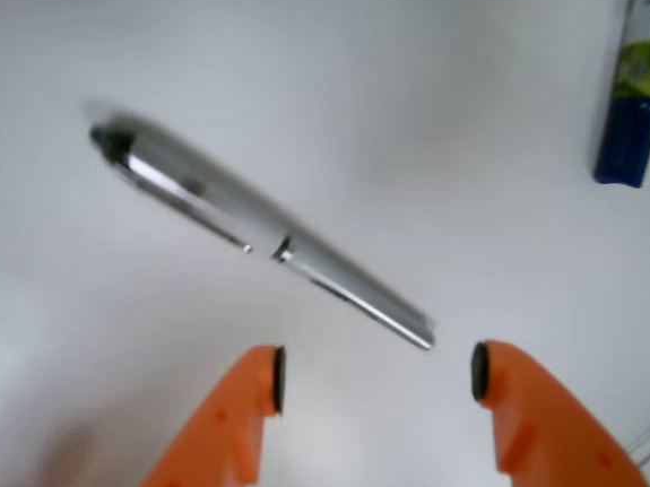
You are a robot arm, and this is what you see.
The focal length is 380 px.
From the camera's point of view, which is nearer: the surface at (393, 354) or the surface at (282, 222)?
the surface at (282, 222)
What's the depth to the surface at (180, 272), in cm?
12 cm
Quick one: the surface at (431, 132) or the surface at (422, 448), which is farther out from the camera?
the surface at (422, 448)
Which is nearer to us in this shot, the surface at (494, 154) or the surface at (604, 324)?
the surface at (494, 154)
Tell me how far it is between the surface at (431, 132) and the surface at (282, 222). Report lengths in cm.
6 cm
